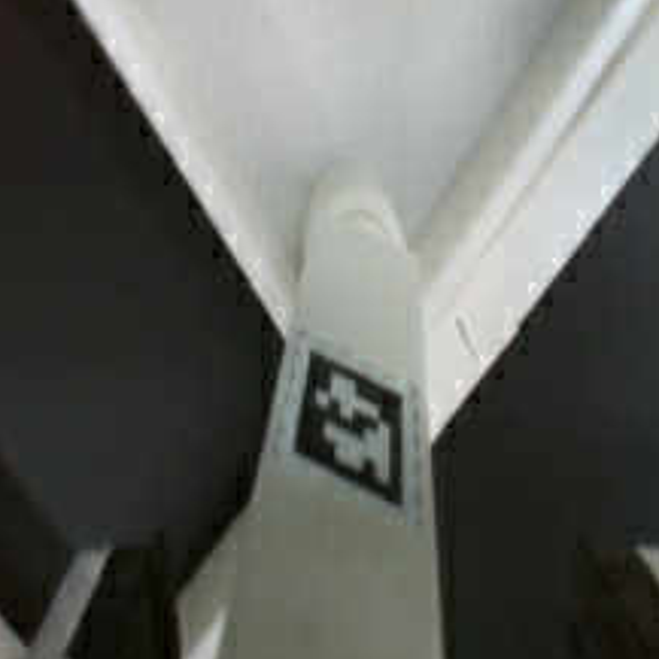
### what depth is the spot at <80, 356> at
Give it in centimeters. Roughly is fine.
approx. 18 centimeters

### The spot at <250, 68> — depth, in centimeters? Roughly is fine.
approx. 16 centimeters

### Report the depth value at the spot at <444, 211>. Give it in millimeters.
approx. 176 millimeters

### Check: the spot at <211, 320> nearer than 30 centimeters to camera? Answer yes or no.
yes

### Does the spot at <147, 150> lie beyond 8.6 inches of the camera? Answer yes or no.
no

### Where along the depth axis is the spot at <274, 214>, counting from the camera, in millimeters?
approx. 174 millimeters

